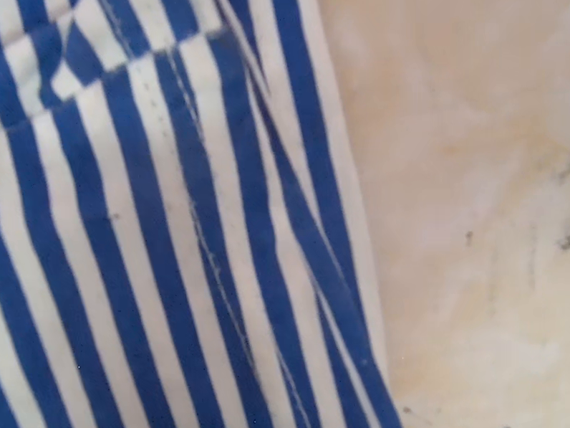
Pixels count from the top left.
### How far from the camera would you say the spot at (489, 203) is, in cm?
11.1 cm

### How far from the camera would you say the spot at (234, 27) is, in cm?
9.4 cm

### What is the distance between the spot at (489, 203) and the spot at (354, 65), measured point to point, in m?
0.040 m

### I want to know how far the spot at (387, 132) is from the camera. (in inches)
4.1 in

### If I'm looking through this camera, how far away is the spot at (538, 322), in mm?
116 mm

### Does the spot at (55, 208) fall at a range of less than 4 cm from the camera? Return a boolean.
false

